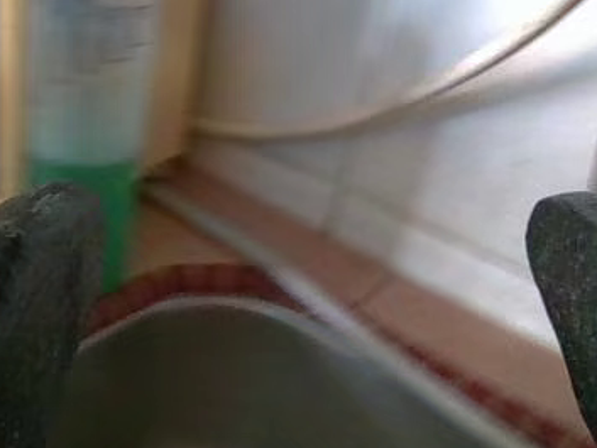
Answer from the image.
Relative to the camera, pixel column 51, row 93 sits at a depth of 30.9 centimetres.
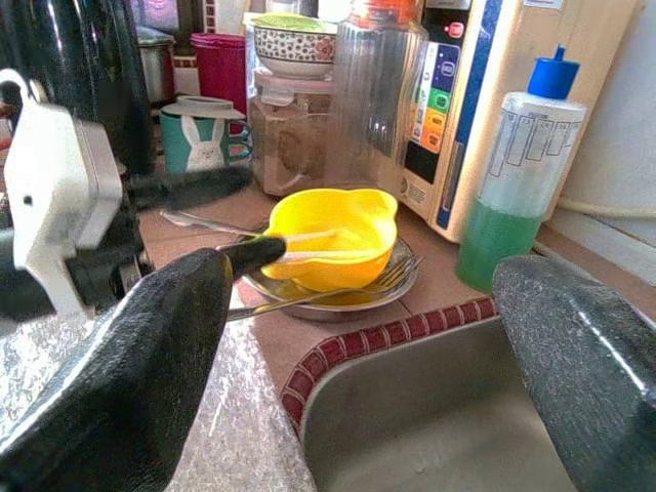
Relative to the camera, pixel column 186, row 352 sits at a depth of 7.3 centimetres.
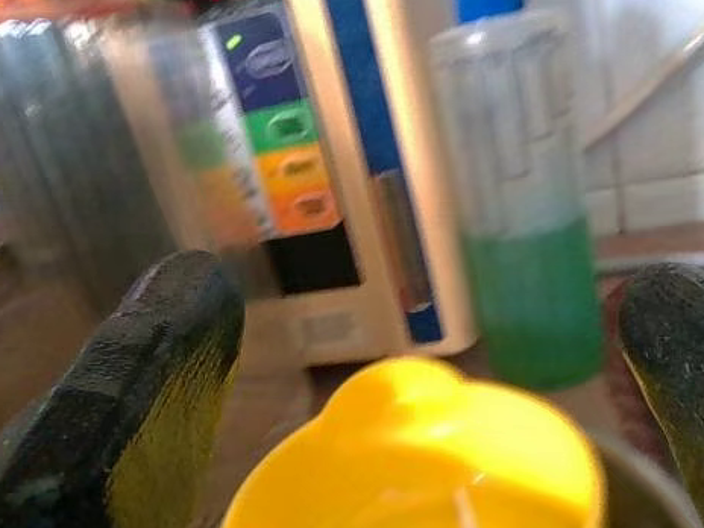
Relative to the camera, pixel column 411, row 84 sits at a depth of 26.3 centimetres.
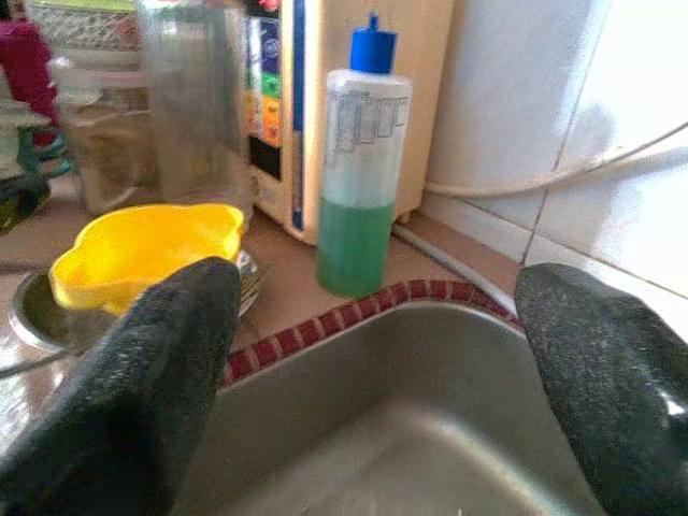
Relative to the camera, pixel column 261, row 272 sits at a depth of 33.8 centimetres.
